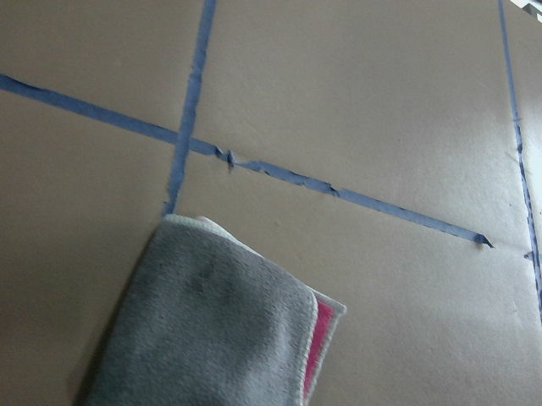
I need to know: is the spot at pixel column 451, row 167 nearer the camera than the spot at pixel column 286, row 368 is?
No

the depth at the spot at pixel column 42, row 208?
8.9 inches

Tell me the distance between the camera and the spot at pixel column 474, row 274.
14.8 inches

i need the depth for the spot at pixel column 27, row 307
8.2 inches

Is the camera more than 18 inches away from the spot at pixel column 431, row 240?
No

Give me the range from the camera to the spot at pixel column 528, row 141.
19.1 inches

